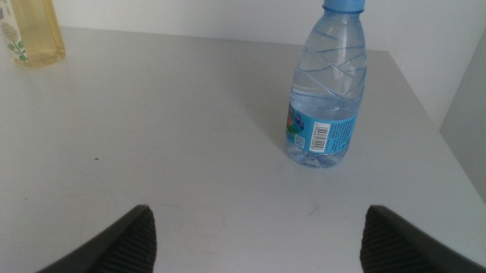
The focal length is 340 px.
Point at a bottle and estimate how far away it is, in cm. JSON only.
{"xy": [328, 86], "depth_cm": 28.4}
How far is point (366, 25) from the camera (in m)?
0.572
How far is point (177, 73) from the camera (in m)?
0.509
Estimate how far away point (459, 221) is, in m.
0.293
